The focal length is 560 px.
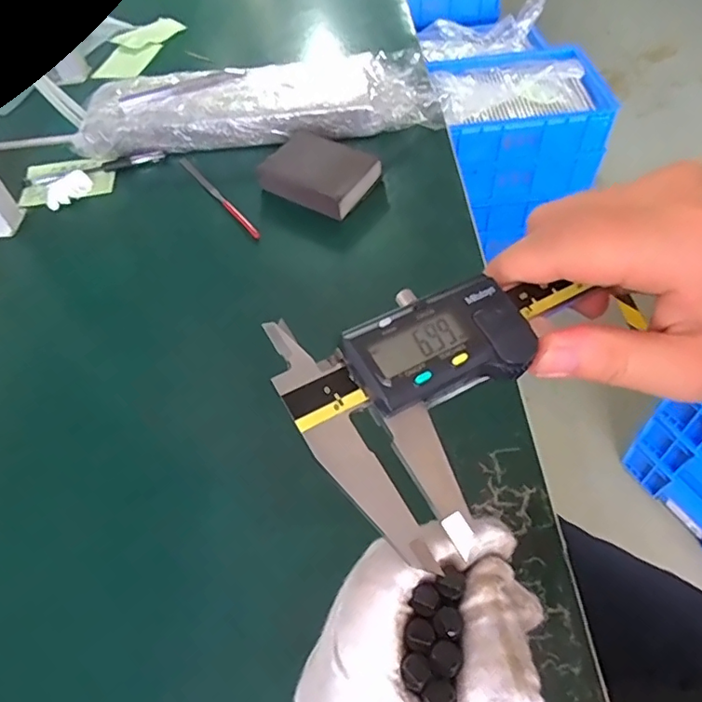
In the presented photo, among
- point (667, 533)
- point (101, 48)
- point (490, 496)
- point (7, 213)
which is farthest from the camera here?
point (667, 533)

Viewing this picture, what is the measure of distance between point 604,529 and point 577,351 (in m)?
1.058

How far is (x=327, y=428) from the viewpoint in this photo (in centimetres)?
16.0

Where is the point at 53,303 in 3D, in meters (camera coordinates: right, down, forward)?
(-0.293, -0.046, 0.548)

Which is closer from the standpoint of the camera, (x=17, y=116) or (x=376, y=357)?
(x=376, y=357)

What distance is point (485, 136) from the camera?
3.735ft

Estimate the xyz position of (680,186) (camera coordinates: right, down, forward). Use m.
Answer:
(0.105, -0.052, 0.177)

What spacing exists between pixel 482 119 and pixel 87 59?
0.770m

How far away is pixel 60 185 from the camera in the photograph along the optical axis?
53.8 centimetres

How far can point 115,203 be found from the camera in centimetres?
55.1

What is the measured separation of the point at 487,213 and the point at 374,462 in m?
1.245

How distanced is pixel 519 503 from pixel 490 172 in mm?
1028

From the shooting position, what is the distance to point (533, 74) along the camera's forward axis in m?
1.203

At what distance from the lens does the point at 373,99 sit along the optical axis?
1.781 ft

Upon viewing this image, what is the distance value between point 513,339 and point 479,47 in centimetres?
148.8

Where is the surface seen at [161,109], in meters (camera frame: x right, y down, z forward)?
(-0.193, -0.246, 0.565)

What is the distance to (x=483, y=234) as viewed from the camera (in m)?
1.358

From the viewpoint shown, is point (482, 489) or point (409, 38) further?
point (409, 38)

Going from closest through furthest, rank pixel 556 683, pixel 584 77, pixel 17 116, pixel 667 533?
1. pixel 556 683
2. pixel 17 116
3. pixel 667 533
4. pixel 584 77

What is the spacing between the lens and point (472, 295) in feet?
0.595

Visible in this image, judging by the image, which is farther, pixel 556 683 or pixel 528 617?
pixel 556 683

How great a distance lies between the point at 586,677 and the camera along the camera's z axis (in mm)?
282

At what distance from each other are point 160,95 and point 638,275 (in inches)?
21.51
